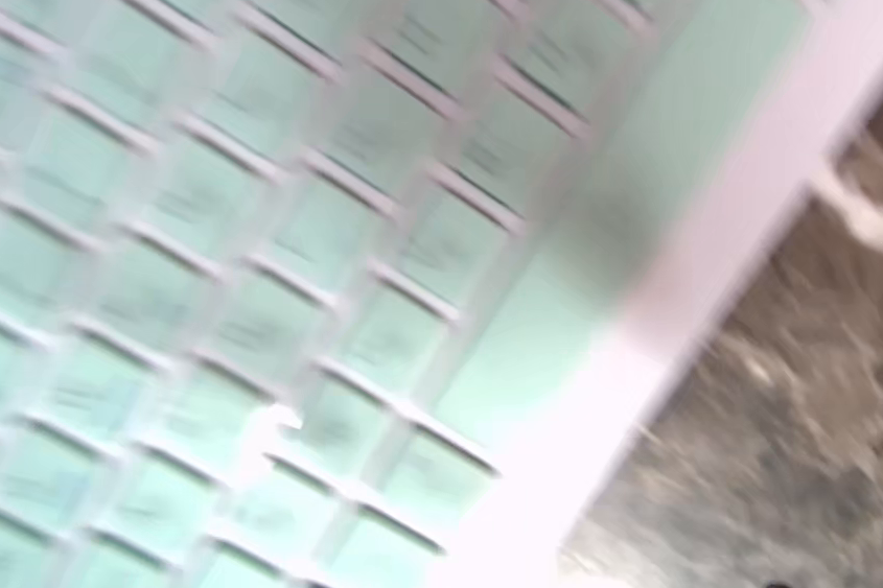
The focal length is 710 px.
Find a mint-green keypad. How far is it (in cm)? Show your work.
Position in the image: (513, 147)
Endpoints: (484, 191), (537, 110)
Size in the image = √((537 - 484)² + (191 - 110)²) = 97 px
Physical size ≈ 1.5 cm
Depth = focal length × physical size / size in the image = 710 × 1.5 / 97 = 11.0 cm
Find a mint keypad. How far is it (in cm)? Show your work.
Position in the image: (458, 238)
Endpoints: (422, 287), (474, 209)
Size in the image = √((474 - 422)² + (287 - 209)²) = 94 px
Physical size ≈ 1.5 cm
Depth = focal length × physical size / size in the image = 710 × 1.5 / 94 = 11.3 cm
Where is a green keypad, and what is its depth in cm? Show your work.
Position in the image: (388, 347)
Endpoints: (367, 381), (415, 301)
Size in the image = √((415 - 367)² + (381 - 301)²) = 93 px
Physical size ≈ 1.5 cm
Depth = focal length × physical size / size in the image = 710 × 1.5 / 93 = 11.5 cm
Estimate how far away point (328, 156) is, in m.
0.110
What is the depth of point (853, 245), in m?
0.124
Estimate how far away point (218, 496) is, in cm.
12.2
